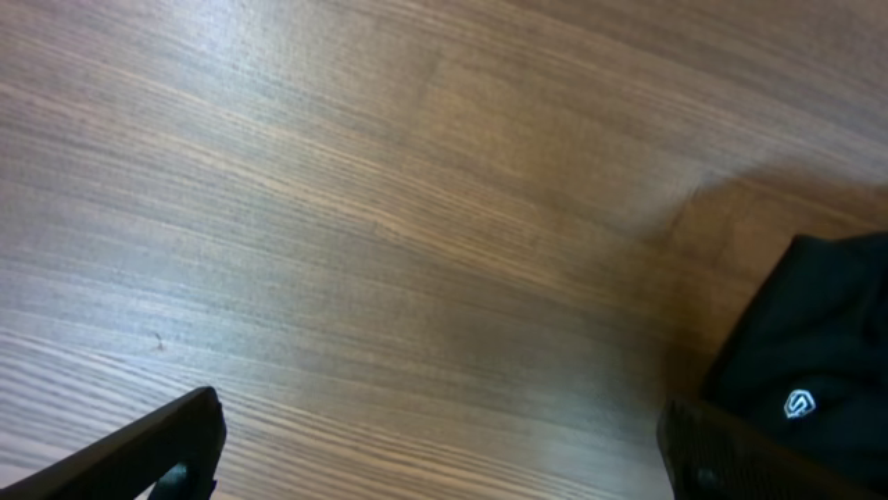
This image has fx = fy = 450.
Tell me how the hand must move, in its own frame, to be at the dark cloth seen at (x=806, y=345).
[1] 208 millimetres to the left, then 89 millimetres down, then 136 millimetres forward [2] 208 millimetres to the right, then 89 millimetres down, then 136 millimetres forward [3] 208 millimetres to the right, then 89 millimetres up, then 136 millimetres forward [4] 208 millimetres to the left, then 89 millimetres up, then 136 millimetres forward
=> [2]
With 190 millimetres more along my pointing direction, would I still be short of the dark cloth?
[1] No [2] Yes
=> [1]
